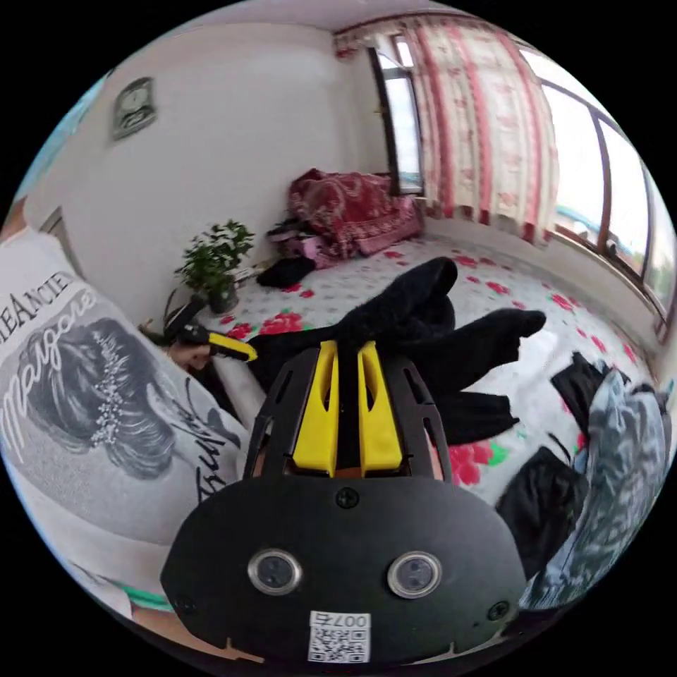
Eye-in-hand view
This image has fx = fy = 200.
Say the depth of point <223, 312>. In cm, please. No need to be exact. It's about 108 cm away.
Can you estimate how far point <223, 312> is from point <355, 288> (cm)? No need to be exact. About 81 cm apart.
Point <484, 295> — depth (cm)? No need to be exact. Estimated at 100 cm.
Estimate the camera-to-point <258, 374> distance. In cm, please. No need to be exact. Around 73 cm.
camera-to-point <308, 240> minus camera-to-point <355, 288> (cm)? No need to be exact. Estimated 17 cm.
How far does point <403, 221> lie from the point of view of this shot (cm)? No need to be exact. 166 cm or so.
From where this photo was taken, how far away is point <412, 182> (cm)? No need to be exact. The depth is 160 cm.
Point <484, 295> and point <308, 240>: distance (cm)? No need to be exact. About 125 cm, straight-line.
